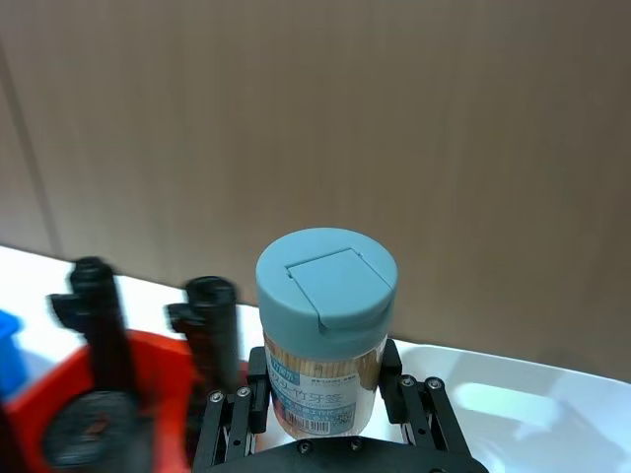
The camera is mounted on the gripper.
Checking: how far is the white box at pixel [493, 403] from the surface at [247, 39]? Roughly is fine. 41 centimeters
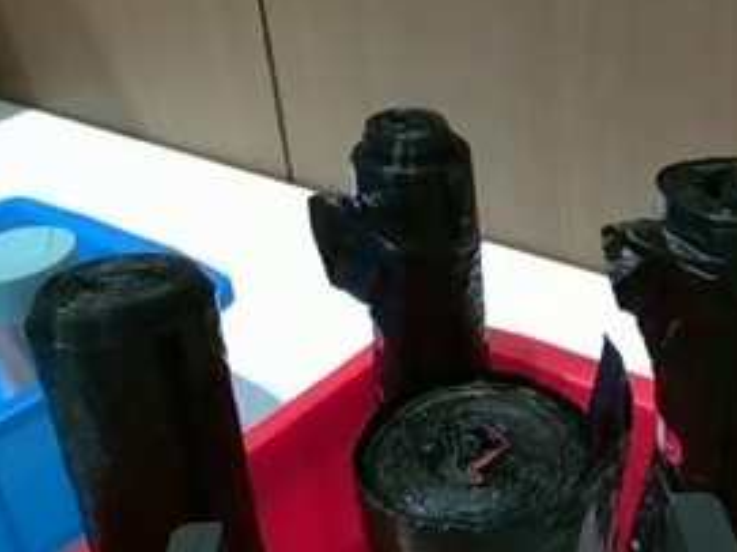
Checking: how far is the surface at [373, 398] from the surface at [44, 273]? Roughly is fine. 16 centimeters
